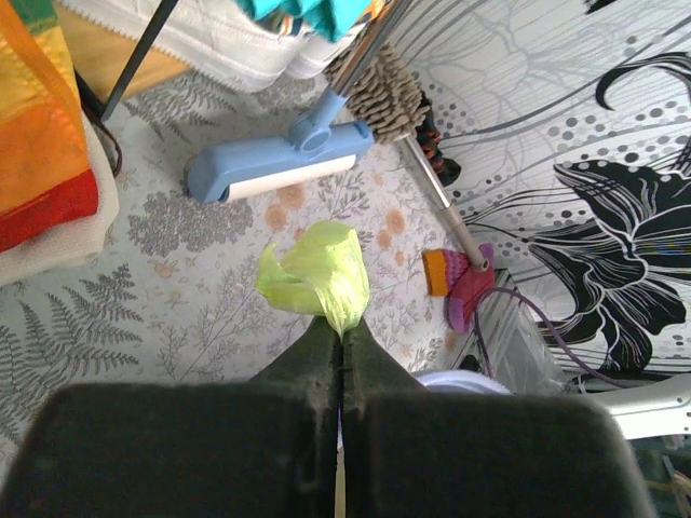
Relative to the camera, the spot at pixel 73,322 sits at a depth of 0.348 meters.
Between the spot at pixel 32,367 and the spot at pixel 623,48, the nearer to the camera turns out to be the spot at pixel 32,367.
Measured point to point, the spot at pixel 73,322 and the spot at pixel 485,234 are 0.711 meters apart.
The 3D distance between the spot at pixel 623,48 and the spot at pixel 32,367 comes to 0.735 meters.
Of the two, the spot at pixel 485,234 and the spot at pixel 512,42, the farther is the spot at pixel 485,234.
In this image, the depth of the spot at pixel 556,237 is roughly 0.746 meters.
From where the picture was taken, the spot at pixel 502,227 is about 0.800 meters away.
